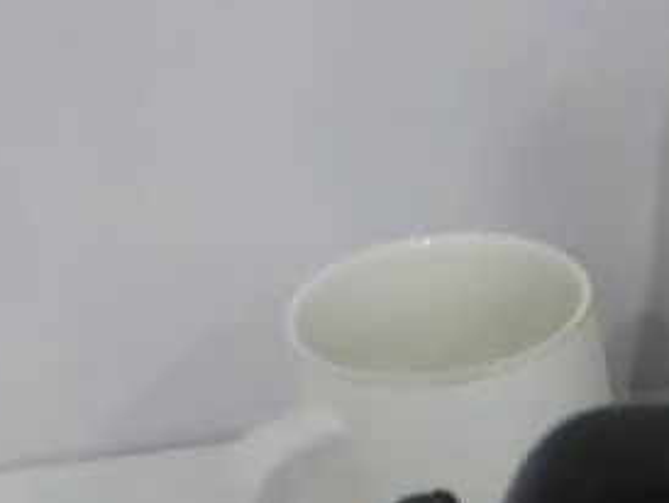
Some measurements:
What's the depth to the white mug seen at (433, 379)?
28.0 centimeters.
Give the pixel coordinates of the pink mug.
This photo doesn't show any pink mug.
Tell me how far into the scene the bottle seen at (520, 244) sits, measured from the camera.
I can't tell, because I don't see any bottle.
